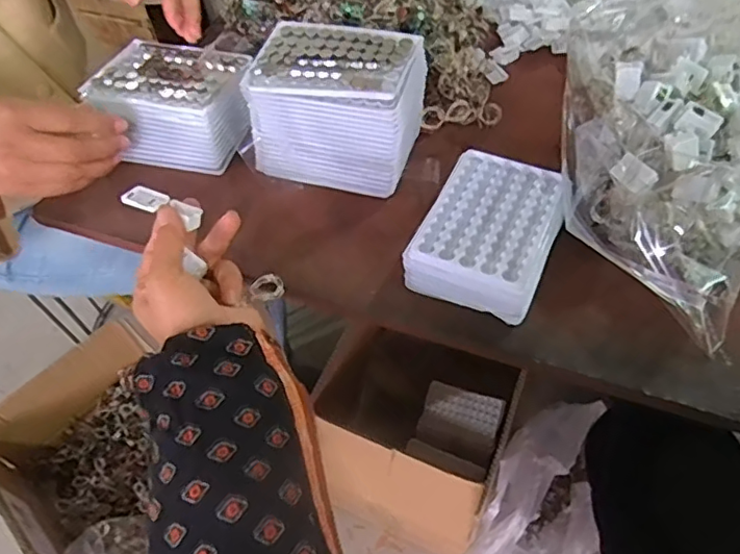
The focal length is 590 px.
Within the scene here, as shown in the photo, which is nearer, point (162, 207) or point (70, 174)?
point (162, 207)

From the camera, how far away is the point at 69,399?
97.4cm

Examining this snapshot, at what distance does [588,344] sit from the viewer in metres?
0.417

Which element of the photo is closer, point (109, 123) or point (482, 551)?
point (109, 123)

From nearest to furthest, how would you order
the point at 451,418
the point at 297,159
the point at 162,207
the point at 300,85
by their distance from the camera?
the point at 162,207 < the point at 300,85 < the point at 297,159 < the point at 451,418

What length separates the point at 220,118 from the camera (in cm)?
50.7

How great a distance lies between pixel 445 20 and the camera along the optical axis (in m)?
0.590

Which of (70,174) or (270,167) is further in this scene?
(270,167)

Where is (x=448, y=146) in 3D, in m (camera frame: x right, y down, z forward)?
(0.073, -0.123, 0.551)

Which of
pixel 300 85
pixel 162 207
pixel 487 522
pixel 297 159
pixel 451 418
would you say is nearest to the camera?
pixel 162 207

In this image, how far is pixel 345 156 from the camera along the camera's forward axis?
49.2cm

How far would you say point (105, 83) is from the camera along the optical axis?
523mm

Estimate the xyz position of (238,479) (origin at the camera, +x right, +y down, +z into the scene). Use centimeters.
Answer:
(-6.8, 10.4, 30.2)

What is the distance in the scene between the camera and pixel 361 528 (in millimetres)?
1025

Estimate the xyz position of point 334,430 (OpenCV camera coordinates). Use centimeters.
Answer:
(-5.0, 21.7, 83.0)

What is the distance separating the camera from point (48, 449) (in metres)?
0.978

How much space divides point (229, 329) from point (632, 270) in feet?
0.853

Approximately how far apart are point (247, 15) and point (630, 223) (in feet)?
1.602

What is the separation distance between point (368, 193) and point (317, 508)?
277 millimetres

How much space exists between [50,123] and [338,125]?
0.728 feet

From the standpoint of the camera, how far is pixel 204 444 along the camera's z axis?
0.314m

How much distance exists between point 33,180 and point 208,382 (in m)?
0.250

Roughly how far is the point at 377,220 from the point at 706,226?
0.806 ft
